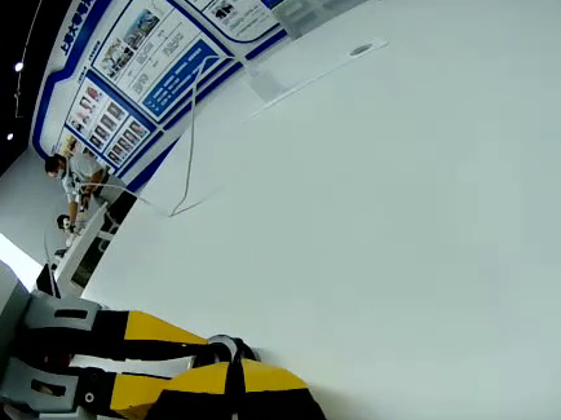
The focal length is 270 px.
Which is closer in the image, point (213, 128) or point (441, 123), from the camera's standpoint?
point (441, 123)

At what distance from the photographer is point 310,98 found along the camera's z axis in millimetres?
346

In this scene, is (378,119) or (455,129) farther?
(378,119)

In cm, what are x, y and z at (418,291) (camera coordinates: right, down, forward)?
(6.3, 3.4, 10.8)

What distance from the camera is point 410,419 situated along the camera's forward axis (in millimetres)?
71

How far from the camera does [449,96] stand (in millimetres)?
174

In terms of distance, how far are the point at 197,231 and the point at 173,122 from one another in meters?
2.680

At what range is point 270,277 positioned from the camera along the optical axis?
17.3cm

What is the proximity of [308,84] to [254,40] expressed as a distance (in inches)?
74.98

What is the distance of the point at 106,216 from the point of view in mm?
1955

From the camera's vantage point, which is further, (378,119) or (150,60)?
(150,60)

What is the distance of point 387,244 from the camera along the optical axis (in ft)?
0.444

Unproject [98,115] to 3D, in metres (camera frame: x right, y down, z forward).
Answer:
(-2.074, -1.180, 2.577)

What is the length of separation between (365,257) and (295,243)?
0.055 meters

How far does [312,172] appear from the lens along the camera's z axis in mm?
225

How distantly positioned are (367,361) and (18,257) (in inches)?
191.77

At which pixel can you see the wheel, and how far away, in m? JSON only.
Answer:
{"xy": [222, 345], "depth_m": 0.129}

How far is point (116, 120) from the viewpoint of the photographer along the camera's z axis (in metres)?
2.626
